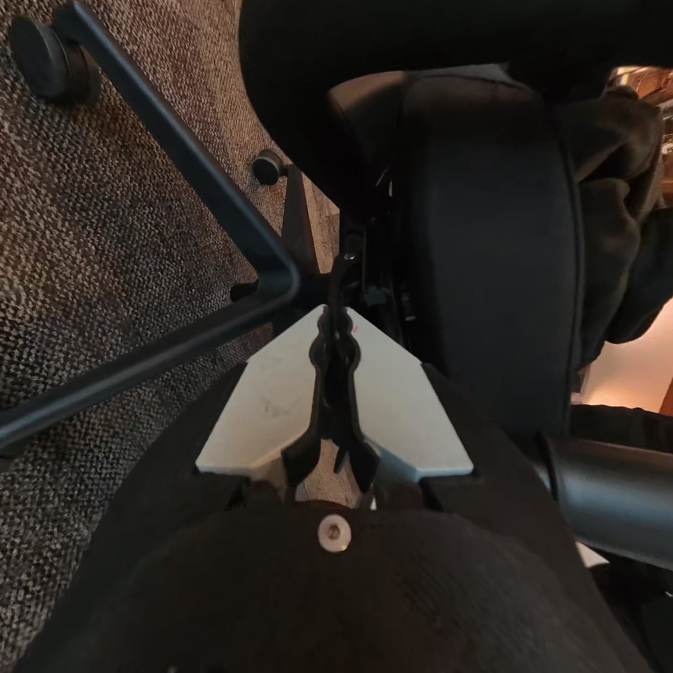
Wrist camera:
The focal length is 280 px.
more remote of the surface at 449,122 and the surface at 219,344: The surface at 219,344.
the surface at 427,425 depth: 2.9 inches.
the surface at 667,241 vs the surface at 226,633 farther: The surface at 667,241.
viewer distance to the surface at 2,168: 11.1 inches.
the surface at 616,226 distance from viewpoint: 9.8 inches.
the surface at 449,122 distance from the surface at 616,226: 10.1 inches.
the surface at 2,168 distance from the surface at 667,241: 26.4 inches.
